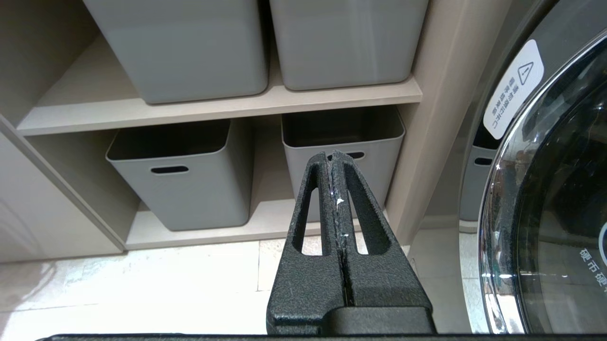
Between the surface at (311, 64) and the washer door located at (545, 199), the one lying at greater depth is the surface at (311, 64).
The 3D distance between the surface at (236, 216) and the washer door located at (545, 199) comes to 65.2cm.
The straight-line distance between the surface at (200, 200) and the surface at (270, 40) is 40.0cm.
